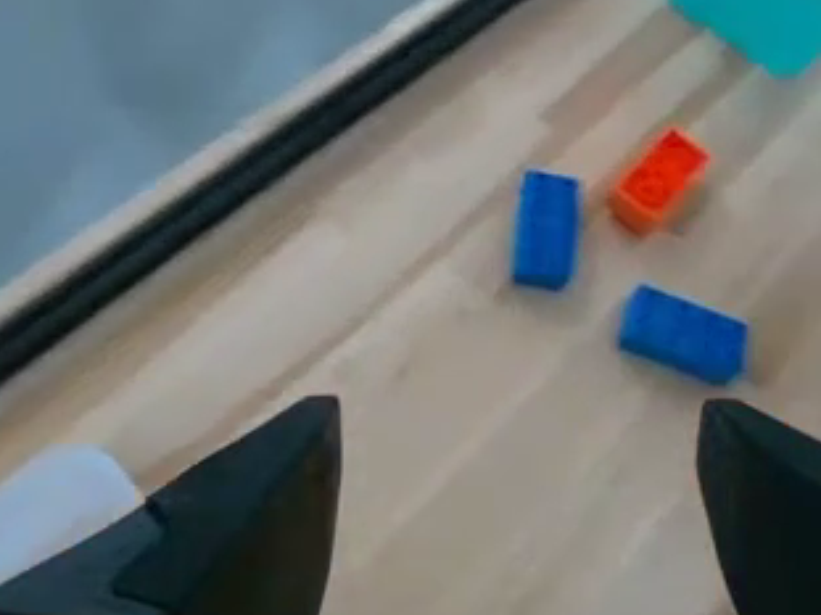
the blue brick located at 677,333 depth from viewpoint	18 inches.
